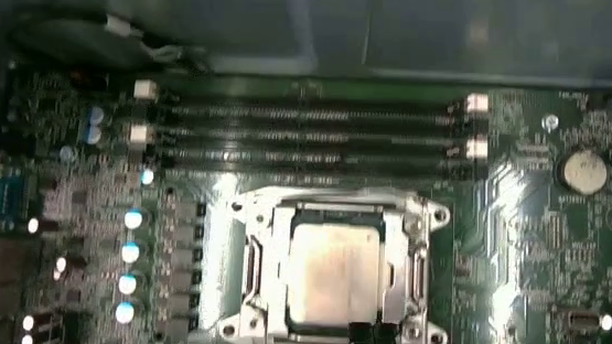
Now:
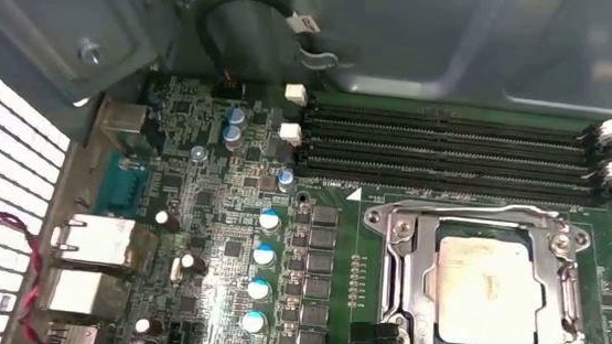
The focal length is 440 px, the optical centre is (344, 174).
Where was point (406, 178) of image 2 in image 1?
[269, 164]
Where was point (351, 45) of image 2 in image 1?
[190, 37]
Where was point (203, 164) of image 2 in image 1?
[74, 164]
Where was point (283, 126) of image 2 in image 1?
[133, 129]
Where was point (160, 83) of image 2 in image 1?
[24, 79]
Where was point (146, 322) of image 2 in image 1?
[31, 319]
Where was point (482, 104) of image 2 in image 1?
[351, 76]
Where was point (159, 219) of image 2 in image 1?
[31, 228]
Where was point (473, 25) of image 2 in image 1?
[296, 20]
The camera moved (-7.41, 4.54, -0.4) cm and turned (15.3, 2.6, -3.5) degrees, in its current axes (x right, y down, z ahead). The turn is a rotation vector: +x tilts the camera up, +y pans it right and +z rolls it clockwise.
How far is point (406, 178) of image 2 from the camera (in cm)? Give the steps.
Match in image 1: (269, 164)
Lens distortion: small
Corrected for the turn = (269, 164) rotated by (-15.3, -2.6, 3.5) degrees = (243, 279)
Shift in x = 243 - 406 = -163 px
Pixels from centre = 243 - 344 = -101 px
Depth = (focal length * move right - pixels from centre * move ahead) / shift = (440 * (-7.41) - (-101) * (-0.4)) / (-163) = (-3260.4 - 40.4) / (-163) = -3300.8 / (-163) = 20.3 cm
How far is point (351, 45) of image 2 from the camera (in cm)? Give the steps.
Match in image 1: (190, 37)
Lens distortion: small
Corrected for the turn = (190, 37) rotated by (-15.3, -2.6, 3.5) degrees = (180, 148)
Shift in x = 180 - 351 = -171 px
Pixels from centre = 180 - 344 = -164 px
Depth = (focal length * move right - pixels from centre * move ahead) / shift = (440 * (-7.41) - (-164) * (-0.4)) / (-171) = (-3260.4 - 65.6) / (-171) = -3326 / (-171) = 19.5 cm
